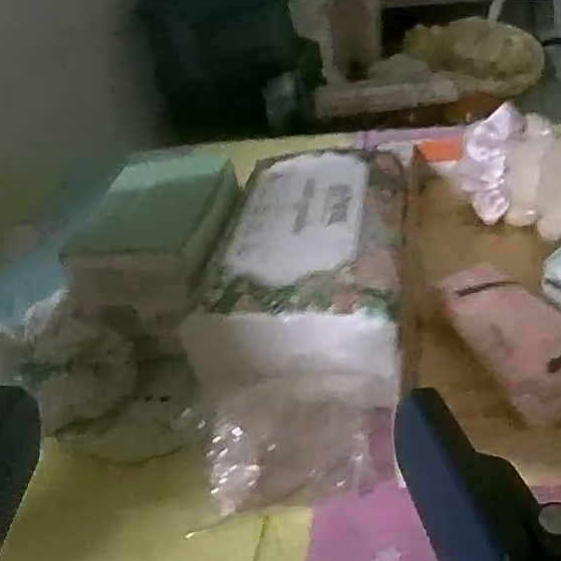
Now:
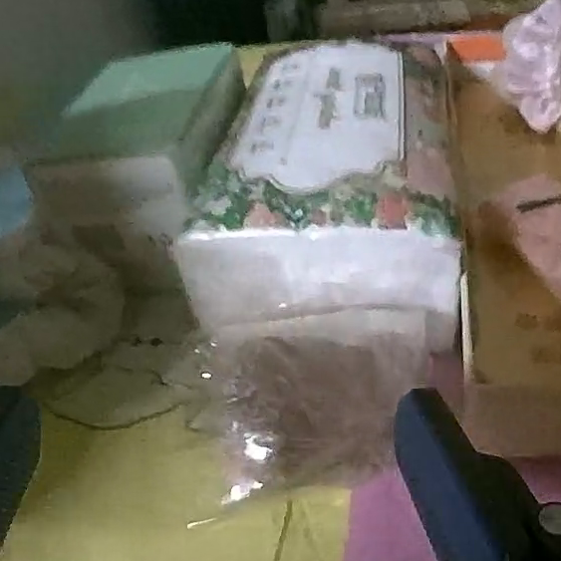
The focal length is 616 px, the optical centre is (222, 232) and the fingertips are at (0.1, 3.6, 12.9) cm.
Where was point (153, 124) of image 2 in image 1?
[164, 225]
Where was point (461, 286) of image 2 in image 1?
[397, 358]
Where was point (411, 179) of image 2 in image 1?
[360, 277]
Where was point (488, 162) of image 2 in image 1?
[441, 252]
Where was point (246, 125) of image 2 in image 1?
[237, 228]
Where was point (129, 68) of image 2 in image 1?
[142, 171]
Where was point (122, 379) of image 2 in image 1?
[136, 427]
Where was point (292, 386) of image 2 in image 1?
[266, 433]
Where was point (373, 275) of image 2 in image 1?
[328, 349]
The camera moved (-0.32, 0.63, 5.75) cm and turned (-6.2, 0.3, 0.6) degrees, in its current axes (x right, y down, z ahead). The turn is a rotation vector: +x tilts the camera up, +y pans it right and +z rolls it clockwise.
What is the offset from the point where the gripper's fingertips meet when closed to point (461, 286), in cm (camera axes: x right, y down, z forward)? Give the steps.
Match in image 1: (397, 358)
Lens distortion: noticeable, but triangulation still works here
Corrected for the turn = (397, 358) rotated by (6.2, -0.3, -0.6) degrees = (392, 288)
Shift in x = 392 − 461 = -69 px
Pixels from centre = 392 − 222 = 170 px
Depth = (focal length × move right − pixels from centre × move ahead) ÷ shift = (616 × (-0.32) − 170 × 5.75) ÷ (-69) = (-197.12 − 977.5) ÷ (-69) = -1174.62 ÷ (-69) = 17.0 cm
Right of the camera ≈ 7.0 cm
Down from the camera ≈ 1.6 cm
From the fingertips = (right, down, depth) − fingertips = (7.0, 1.6, 17.0) − (0.1, 3.6, 12.9) = (6.9, -2.0, 4.1) cm
Between the fingers? no
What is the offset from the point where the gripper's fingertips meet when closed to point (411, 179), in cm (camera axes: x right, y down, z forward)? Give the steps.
Match in image 1: (360, 277)
Lens distortion: small
Corrected for the turn = (360, 277) rotated by (6.2, -0.3, -0.6) degrees = (356, 209)
Shift in x = 356 − 411 = -55 px
Pixels from centre = 356 − 222 = 134 px
Depth = (focal length × move right − pixels from centre × move ahead) ÷ shift = (616 × (-0.32) − 134 × 5.75) ÷ (-55) = (-197.12 − 770.5) ÷ (-55) = -967.62 ÷ (-55) = 17.6 cm
Right of the camera ≈ 5.6 cm
Down from the camera ≈ -1.6 cm
From the fingertips = (right, down, depth) − fingertips = (5.6, -1.6, 17.6) − (0.1, 3.6, 12.9) = (5.5, -5.2, 4.7) cm
Between the fingers? no
